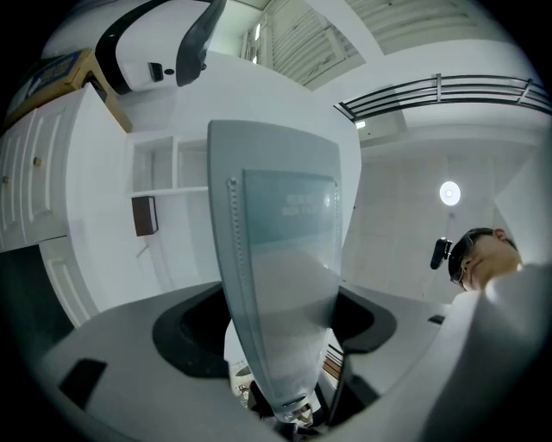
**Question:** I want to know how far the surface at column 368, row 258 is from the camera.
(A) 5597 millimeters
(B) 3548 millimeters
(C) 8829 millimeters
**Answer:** (B)

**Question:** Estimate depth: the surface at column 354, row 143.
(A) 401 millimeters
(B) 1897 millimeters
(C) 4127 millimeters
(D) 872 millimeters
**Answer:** (B)

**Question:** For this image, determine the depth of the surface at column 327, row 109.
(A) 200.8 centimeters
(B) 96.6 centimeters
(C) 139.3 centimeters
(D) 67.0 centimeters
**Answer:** (C)

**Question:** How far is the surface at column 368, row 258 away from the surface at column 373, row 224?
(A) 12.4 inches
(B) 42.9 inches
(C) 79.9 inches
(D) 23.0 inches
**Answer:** (B)

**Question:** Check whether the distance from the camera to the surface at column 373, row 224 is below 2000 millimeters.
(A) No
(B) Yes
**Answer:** (A)

